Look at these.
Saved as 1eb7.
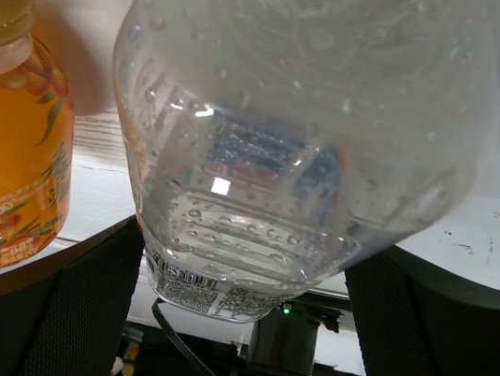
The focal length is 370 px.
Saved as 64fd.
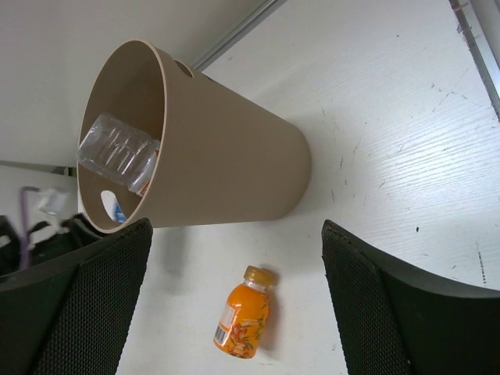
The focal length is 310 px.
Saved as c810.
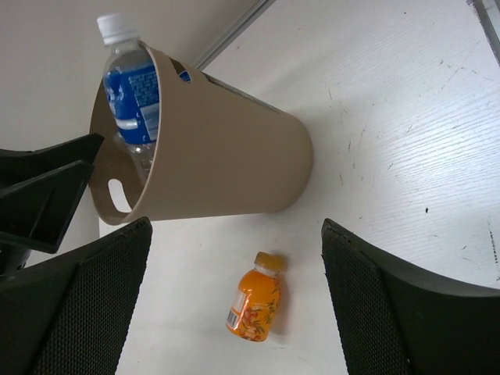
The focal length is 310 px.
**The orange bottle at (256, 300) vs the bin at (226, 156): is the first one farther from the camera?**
Yes.

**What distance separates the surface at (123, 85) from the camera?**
27.9 cm.

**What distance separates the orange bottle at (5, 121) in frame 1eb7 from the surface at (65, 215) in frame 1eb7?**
7.1 cm.

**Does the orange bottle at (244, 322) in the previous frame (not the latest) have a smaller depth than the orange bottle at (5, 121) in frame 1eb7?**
No.

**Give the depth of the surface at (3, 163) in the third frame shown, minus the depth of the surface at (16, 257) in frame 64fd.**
-13.6 cm.

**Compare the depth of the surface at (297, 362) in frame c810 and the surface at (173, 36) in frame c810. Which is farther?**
The surface at (173, 36) in frame c810.

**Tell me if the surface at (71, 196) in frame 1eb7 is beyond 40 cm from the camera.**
No.

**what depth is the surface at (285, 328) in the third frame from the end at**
32.9 cm.

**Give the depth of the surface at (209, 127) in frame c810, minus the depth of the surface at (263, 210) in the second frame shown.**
-10.9 cm.

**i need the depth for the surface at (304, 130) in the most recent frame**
43.5 cm.

